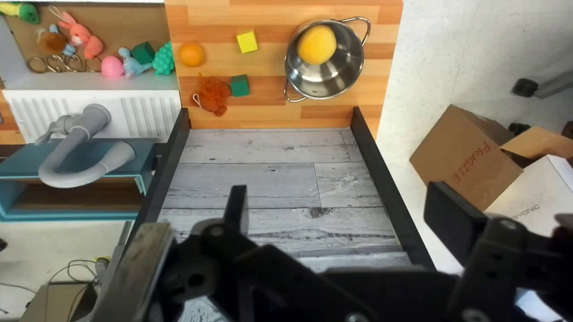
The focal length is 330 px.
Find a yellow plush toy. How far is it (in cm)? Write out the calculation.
Pixel: (317, 44)
Edge pixels: (302, 60), (332, 30)
Apparent size = sqrt((332 - 302)^2 + (60 - 30)^2) = 42 px
Actual size ≈ 6.8 cm
Distance from the camera = focal length * actual size / apparent size = 330 * 6.8 / 42 = 53.4 cm
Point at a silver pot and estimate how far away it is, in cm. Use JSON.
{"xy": [344, 74], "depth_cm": 58.8}
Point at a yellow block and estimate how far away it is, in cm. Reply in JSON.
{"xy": [246, 41], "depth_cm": 54.5}
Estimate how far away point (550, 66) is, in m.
1.142
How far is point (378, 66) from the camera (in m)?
0.600
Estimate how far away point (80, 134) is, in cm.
55.2
